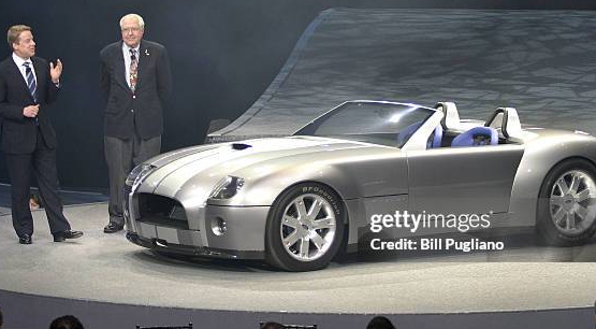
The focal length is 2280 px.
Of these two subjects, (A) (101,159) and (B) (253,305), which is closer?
(B) (253,305)

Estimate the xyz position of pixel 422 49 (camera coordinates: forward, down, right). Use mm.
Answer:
(31525, -1583, 1724)

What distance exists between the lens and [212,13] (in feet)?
102

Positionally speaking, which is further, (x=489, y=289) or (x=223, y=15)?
(x=223, y=15)

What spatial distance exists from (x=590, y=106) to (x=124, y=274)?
12733 mm

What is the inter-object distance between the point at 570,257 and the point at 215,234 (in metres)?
2.78

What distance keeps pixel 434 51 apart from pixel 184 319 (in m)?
19.4

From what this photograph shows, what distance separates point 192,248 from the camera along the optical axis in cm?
1433

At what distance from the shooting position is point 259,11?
1259 inches

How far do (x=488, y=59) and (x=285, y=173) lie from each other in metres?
16.4

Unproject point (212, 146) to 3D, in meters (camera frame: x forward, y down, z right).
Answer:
(15.75, -0.12, -0.59)

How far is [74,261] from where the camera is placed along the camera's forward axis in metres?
15.2

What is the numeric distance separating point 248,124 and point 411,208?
11506 mm

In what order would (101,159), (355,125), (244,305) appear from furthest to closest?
(101,159) > (355,125) > (244,305)

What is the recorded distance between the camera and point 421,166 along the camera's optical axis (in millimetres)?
14995

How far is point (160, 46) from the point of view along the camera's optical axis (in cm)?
1731

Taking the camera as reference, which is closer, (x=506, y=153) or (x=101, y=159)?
(x=506, y=153)

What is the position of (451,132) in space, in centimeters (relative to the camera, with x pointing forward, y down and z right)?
(1623, -23, 109)

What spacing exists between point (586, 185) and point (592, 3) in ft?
59.7

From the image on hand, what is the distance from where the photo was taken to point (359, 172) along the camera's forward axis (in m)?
14.6

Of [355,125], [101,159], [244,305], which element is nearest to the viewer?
[244,305]

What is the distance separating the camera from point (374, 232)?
14.8m

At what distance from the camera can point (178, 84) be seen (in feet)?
97.5
